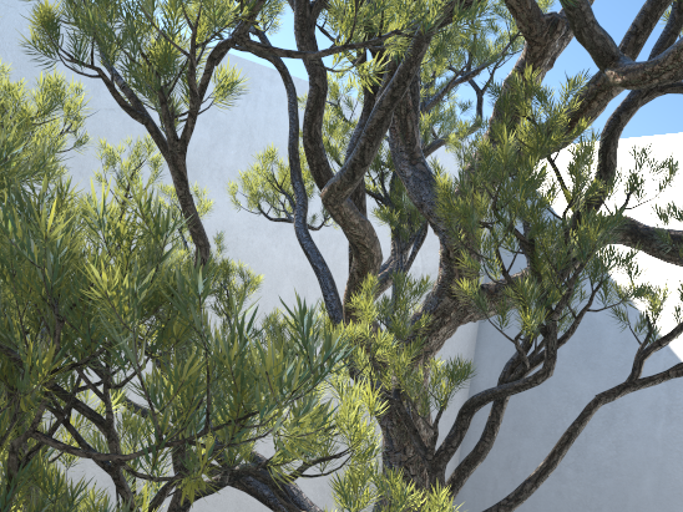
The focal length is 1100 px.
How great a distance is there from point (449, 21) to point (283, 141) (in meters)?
4.11

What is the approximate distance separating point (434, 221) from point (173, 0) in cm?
112

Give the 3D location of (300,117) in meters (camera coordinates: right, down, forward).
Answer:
(-0.21, -0.70, 5.78)

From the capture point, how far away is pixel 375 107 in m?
1.71

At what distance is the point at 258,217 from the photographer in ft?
18.4

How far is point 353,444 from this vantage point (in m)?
1.24

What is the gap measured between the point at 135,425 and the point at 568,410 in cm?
503

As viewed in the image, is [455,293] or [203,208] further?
[203,208]

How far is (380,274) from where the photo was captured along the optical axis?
2709 millimetres

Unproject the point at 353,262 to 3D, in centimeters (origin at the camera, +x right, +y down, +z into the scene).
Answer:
(2, 1, 210)

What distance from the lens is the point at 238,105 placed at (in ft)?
18.2

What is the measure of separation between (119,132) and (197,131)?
1.38 feet

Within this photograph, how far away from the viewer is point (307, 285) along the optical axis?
580cm

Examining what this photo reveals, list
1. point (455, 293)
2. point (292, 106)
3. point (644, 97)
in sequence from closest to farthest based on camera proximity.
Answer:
1. point (644, 97)
2. point (455, 293)
3. point (292, 106)

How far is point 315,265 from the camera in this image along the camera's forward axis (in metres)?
2.60

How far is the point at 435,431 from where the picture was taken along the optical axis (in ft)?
5.91

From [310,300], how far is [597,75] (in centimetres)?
399

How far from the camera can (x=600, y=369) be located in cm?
589

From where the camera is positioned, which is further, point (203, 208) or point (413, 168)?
point (203, 208)

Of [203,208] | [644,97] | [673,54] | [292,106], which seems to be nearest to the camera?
[673,54]

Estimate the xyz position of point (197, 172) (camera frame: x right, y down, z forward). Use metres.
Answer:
(-0.69, -0.40, 5.38)

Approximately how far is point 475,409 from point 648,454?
407cm

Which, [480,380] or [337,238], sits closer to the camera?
[337,238]
